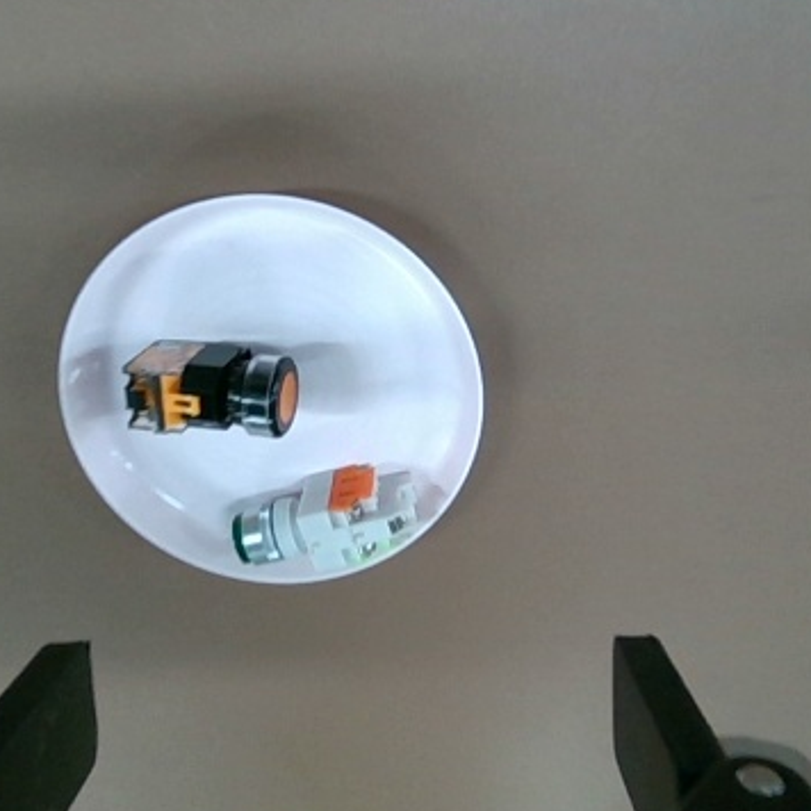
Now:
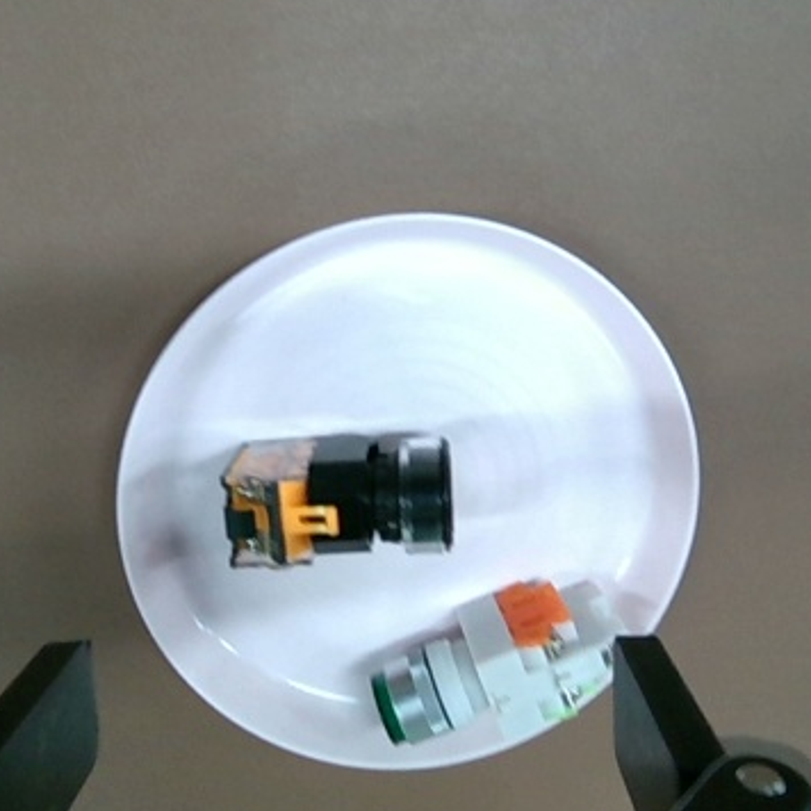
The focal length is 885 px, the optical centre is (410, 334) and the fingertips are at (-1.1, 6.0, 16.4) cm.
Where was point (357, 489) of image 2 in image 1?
[213, 387]
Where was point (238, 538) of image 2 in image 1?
[136, 408]
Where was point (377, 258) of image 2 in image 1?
[257, 221]
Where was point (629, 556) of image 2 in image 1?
[438, 458]
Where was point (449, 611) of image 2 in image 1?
[301, 478]
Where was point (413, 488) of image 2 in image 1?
[252, 391]
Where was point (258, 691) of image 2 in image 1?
[161, 513]
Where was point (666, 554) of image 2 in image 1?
[460, 461]
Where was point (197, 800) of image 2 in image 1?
[117, 580]
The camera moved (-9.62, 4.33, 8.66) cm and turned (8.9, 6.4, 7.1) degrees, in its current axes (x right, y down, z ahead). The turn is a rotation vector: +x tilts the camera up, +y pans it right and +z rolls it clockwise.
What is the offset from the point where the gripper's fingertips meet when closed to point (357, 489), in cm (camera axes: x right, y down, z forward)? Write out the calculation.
Match in image 1: (213, 387)
Lens distortion: small
Without the rotation = (213, 387) rotated by (-8.9, -6.4, -7.1) degrees = (117, 563)
Disparity in x = 117 - 357 = -240 px
Pixels from centre = 117 - 410 = -293 px
Depth = (focal length * move right - pixels from centre * move ahead) / disparity = (885 * (-9.62) - (-293) * 8.66) / (-240) = (-8513.7 - (-2537.38)) / (-240) = -5976.32 / (-240) = 24.9 cm
Right of the camera = (x - centre x) * depth / focal length = (357 - 410) * 24.9 / 885 = -1.5 cm
Down from the camera = (y - centre y) * depth / focal length = (489 - 334) * 24.9 / 885 = 4.4 cm
Offset = (right, down, depth) - fingertips = (-1.5, 4.4, 24.9) - (-1.1, 6.0, 16.4) = (-0.4, -1.6, 8.5) cm
Between the fingers? no
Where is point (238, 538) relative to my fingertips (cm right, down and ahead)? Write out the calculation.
Match in image 1: (136, 408)
Lens distortion: small
Without the rotation = (136, 408) rotated by (-8.9, -6.4, -7.1) degrees = (35, 598)
Disparity in x = 35 - 238 = -203 px
Pixels from centre = 35 - 410 = -375 px
Depth = (focal length * move right - pixels from centre * move ahead) / disparity = (885 * (-9.62) - (-375) * 8.66) / (-203) = (-8513.7 - (-3247.5)) / (-203) = -5266.2 / (-203) = 25.9 cm
Right of the camera = (x - centre x) * depth / focal length = (238 - 410) * 25.9 / 885 = -5.0 cm
Down from the camera = (y - centre y) * depth / focal length = (538 - 334) * 25.9 / 885 = 6.0 cm
Offset = (right, down, depth) - fingertips = (-5.0, 6.0, 25.9) - (-1.1, 6.0, 16.4) = (-3.9, 0.0, 9.5) cm
Between the fingers? no
